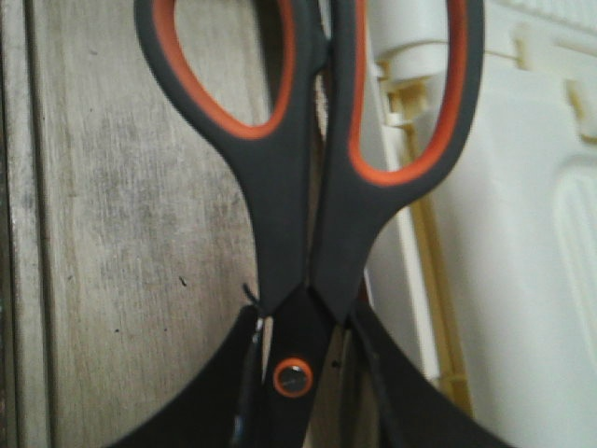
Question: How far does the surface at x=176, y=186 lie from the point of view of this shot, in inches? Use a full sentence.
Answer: Seen from the camera, the surface at x=176, y=186 lies at a depth of 10.3 inches.

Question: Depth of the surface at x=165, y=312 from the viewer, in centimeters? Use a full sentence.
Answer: The z-distance from the camera to the surface at x=165, y=312 is 24.3 centimeters.

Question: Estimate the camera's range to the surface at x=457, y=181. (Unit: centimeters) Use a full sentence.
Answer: The z-distance from the camera to the surface at x=457, y=181 is 16.4 centimeters.

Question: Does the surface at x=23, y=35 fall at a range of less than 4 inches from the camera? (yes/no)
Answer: no

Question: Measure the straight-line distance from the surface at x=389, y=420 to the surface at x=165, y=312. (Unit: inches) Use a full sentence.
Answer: The estimated distance from the surface at x=165, y=312 to the surface at x=389, y=420 is 7.7 inches.

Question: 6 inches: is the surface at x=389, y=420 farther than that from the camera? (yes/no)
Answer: no

